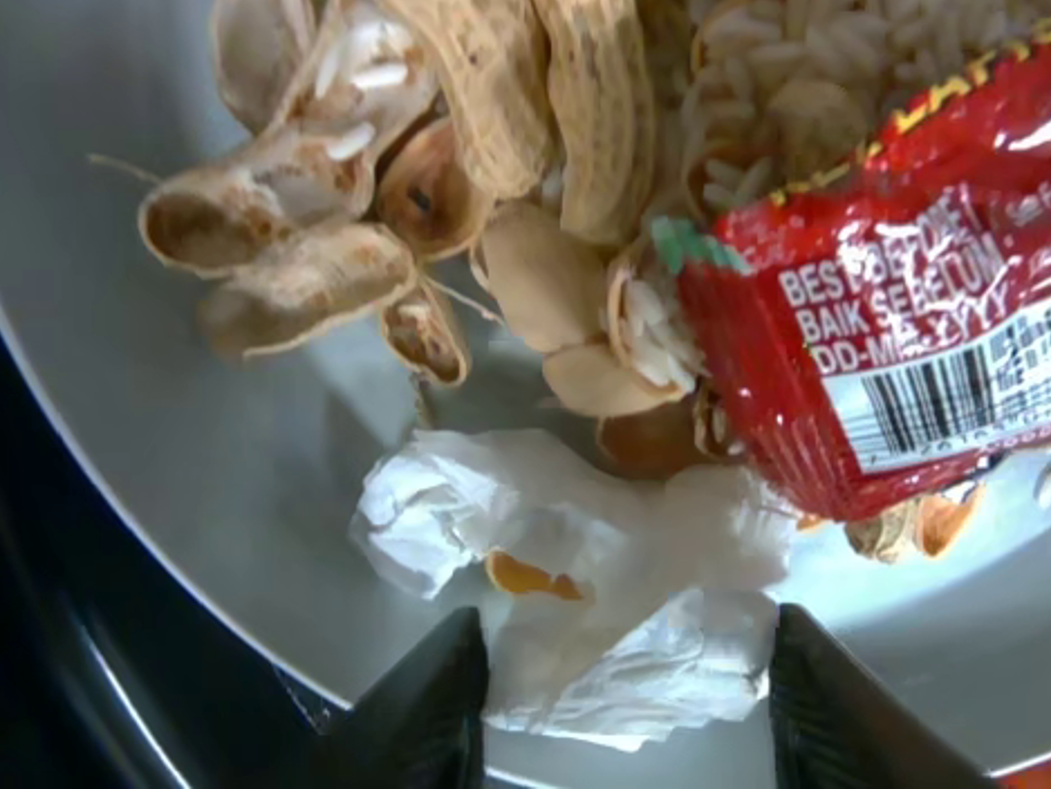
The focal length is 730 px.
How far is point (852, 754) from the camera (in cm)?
6.1
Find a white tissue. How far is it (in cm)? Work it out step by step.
Position in the image: (628, 664)
Edge pixels: (534, 731), (584, 463)
Apparent size = sqrt((584 - 534)^2 + (731 - 463)^2) = 273 px
Physical size: about 3.4 cm
Distance = focal length * physical size / apparent size = 730 * 3.4 / 273 = 9.1 cm
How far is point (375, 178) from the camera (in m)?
0.082
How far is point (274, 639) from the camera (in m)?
0.092
